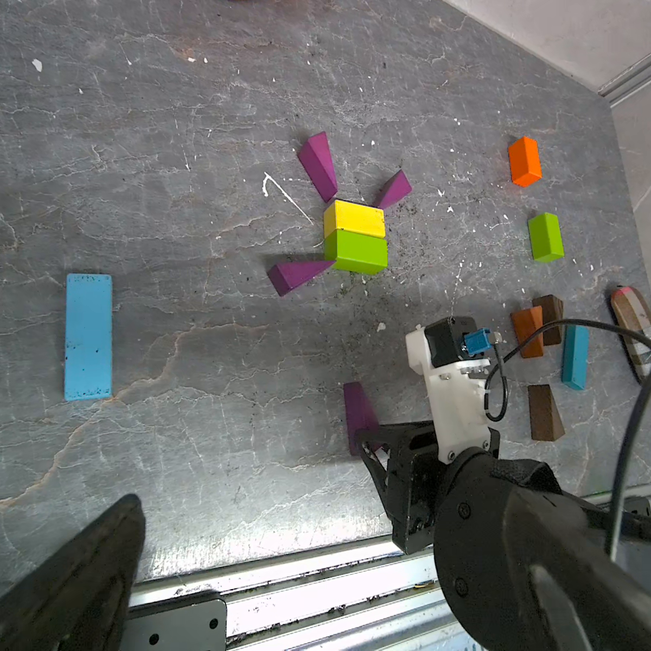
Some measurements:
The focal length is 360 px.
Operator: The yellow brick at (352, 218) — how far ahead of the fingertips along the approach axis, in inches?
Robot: 12.1 in.
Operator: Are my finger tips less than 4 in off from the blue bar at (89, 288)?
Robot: No.
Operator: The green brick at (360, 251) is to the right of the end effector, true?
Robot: Yes.
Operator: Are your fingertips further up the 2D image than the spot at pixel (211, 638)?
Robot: Yes.
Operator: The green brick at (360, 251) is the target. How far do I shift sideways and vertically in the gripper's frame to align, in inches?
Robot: Right 1.4 in; down 1.0 in.
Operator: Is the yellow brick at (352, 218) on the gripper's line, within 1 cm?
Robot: No.
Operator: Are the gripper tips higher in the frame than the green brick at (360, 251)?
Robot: No.
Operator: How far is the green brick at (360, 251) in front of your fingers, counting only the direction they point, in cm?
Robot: 28.8 cm.
